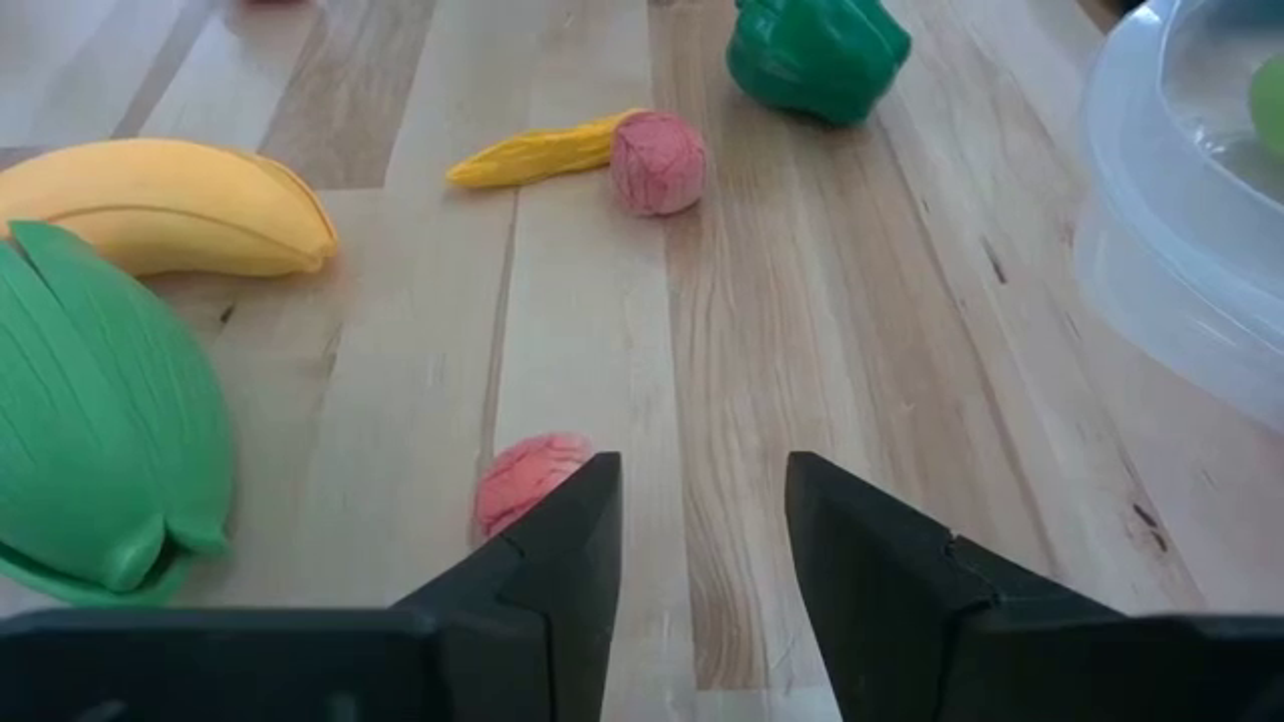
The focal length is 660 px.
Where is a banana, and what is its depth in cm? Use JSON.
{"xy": [161, 207], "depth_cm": 16.2}
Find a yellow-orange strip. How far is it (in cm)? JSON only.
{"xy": [538, 149], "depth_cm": 19.8}
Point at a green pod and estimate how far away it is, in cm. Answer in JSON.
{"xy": [101, 422], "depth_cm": 11.7}
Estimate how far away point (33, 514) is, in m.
0.113
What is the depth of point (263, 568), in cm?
13.8
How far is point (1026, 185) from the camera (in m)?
0.204
